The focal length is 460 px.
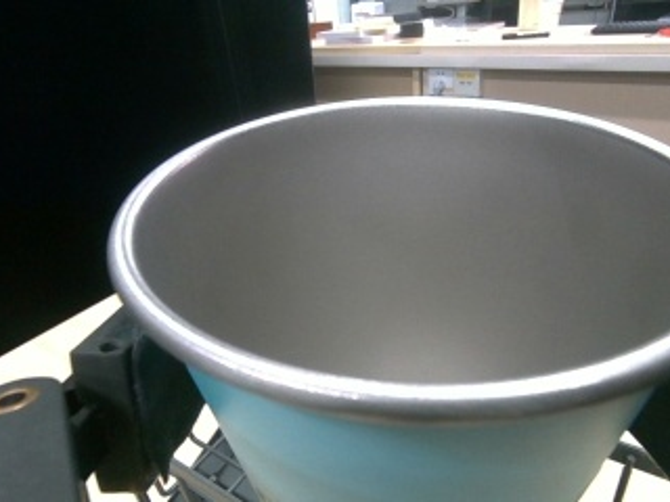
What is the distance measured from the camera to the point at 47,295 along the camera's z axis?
1098mm

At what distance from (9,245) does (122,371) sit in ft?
3.816

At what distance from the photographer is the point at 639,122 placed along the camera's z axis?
1.205 meters

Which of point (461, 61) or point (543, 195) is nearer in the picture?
point (543, 195)

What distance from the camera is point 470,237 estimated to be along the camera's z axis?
0.132 meters

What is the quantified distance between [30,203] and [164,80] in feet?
1.448

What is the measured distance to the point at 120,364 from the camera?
0.225 feet

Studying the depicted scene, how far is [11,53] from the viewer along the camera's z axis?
94.7cm

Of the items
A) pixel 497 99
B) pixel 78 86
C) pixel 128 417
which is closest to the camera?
pixel 128 417

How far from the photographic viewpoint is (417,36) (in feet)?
5.663

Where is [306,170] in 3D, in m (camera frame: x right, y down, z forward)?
(-0.008, -0.022, 0.126)

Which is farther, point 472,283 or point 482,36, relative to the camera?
point 482,36

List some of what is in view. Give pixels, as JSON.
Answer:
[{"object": "basket wire", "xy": [212, 471]}, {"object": "cup", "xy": [417, 440]}]

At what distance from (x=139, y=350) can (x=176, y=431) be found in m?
0.020

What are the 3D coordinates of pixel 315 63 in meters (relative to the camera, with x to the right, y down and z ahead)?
(-0.075, -0.726, 1.766)

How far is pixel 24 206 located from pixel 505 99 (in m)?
1.320

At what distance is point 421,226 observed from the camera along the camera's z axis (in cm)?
14.0

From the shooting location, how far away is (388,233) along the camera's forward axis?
0.144 m
